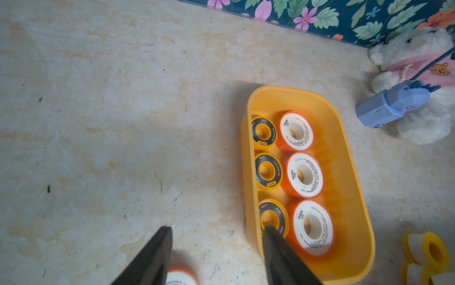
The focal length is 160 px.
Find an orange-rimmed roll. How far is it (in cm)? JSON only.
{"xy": [294, 128], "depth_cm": 28.1}
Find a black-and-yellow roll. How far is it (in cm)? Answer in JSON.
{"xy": [264, 130], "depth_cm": 28.0}
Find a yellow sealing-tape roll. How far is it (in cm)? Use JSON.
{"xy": [272, 211], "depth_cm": 23.4}
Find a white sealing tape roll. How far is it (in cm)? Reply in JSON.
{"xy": [315, 238], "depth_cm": 22.9}
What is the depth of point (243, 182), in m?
0.242
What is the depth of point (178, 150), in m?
0.253
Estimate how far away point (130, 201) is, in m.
0.217
